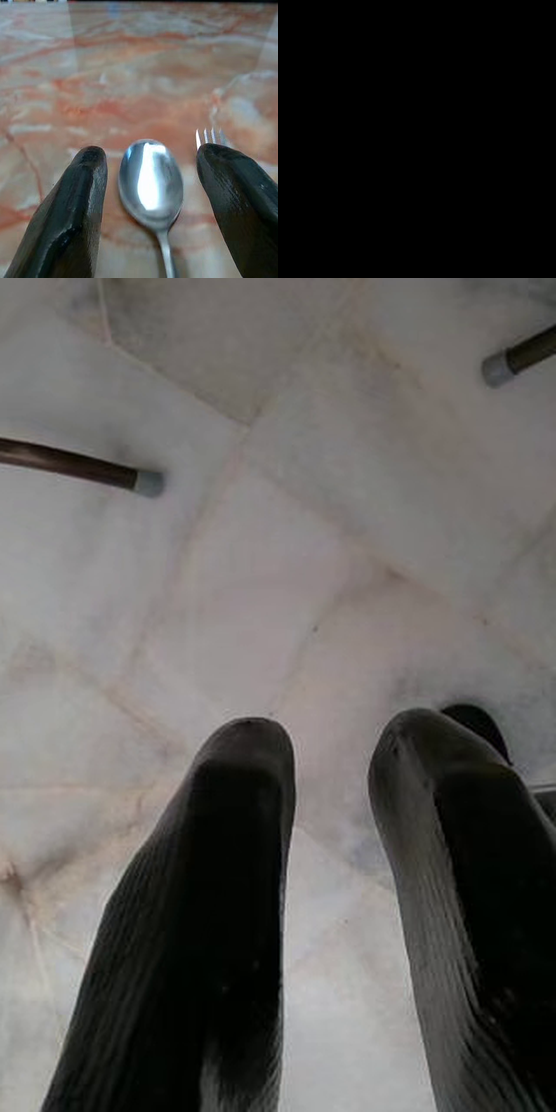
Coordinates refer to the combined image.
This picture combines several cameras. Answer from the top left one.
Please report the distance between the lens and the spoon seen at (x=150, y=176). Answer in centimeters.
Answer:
14 cm
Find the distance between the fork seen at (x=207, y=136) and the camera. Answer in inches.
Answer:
7 in
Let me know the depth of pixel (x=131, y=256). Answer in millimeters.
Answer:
113 mm
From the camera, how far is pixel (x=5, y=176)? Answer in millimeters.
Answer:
150 mm
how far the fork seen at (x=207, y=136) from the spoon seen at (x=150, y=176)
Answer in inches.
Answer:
3 in
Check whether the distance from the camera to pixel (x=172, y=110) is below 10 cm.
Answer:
No
